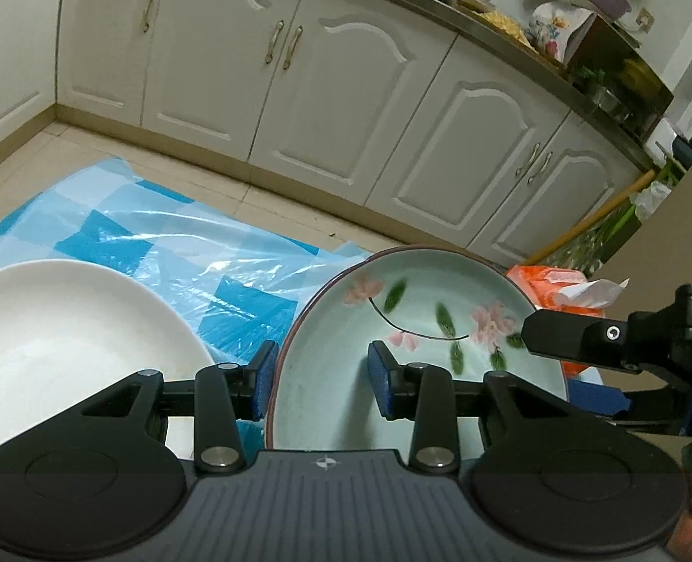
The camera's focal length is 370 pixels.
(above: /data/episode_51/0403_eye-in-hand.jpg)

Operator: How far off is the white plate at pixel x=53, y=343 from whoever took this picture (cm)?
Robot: 14.7 centimetres
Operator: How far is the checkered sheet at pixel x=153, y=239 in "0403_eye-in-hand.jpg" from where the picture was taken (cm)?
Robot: 21.6 centimetres
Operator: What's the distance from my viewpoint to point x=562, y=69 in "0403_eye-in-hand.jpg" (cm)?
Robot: 75.2 centimetres
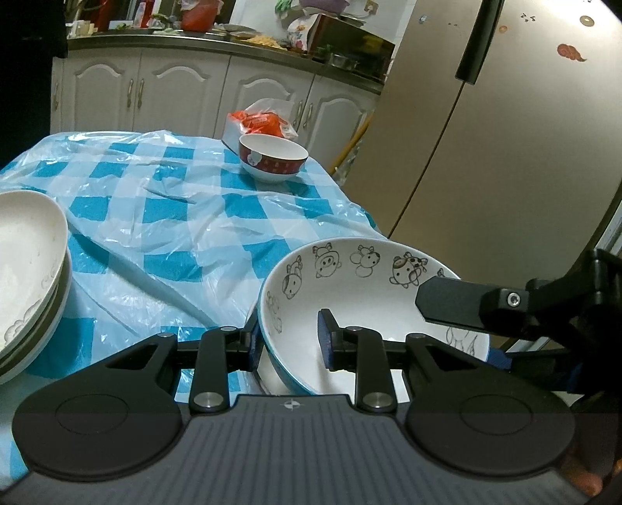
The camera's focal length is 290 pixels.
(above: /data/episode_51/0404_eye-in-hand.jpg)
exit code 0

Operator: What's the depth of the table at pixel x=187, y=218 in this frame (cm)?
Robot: 27.7 centimetres
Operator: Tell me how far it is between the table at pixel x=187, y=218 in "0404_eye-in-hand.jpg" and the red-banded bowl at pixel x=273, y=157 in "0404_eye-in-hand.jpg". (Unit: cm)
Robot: 14.0 centimetres
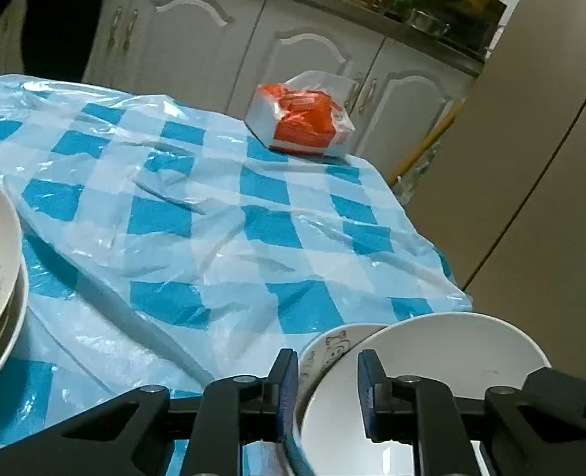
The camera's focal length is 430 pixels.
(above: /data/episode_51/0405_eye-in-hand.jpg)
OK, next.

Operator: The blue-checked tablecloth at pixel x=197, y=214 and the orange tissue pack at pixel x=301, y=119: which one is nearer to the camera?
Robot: The blue-checked tablecloth
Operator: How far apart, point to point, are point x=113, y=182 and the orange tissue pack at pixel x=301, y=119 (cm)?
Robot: 23.6 centimetres
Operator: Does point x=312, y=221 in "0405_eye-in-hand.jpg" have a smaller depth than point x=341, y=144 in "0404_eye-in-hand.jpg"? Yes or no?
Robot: Yes
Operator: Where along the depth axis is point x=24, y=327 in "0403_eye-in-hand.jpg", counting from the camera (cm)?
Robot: 13.9 centimetres
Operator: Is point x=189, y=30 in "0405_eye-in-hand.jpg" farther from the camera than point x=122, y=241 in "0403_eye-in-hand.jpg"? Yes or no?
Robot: Yes
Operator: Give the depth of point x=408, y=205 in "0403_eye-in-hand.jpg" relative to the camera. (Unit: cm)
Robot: 107.6 centimetres
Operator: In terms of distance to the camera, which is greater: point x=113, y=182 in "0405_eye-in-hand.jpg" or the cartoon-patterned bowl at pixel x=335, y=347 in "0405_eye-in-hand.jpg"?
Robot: Point x=113, y=182 in "0405_eye-in-hand.jpg"
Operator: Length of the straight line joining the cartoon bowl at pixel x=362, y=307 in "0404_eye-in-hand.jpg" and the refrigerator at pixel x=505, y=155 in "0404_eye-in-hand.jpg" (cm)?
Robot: 54.1 centimetres
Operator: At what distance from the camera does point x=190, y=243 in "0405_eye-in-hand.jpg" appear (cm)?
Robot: 29.3 centimetres
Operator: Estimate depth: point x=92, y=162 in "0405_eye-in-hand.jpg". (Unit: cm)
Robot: 33.3 centimetres
